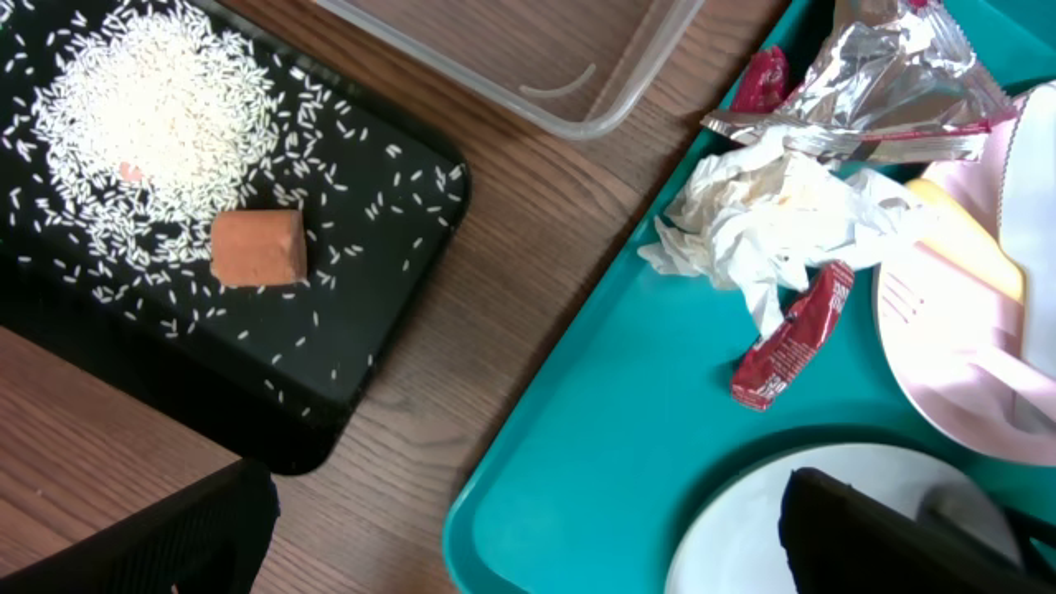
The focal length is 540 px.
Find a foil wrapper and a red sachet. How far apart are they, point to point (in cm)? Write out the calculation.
Foil wrapper: at (900, 99), depth ≈ 22.4 cm
Red sachet: at (779, 355), depth ≈ 26.5 cm
Gap across the image ≈ 11.7 cm
Depth gap = 26.5 - 22.4 = 4.1 cm
Distance = sqrt(gap across the image^2 + depth gap^2) = sqrt(11.7^2 + 4.1^2) = 12.4 cm
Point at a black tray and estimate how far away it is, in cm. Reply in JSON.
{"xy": [203, 377], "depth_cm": 29.5}
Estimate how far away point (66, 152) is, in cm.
27.8
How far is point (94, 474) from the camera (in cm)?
31.7
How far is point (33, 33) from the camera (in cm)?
26.9
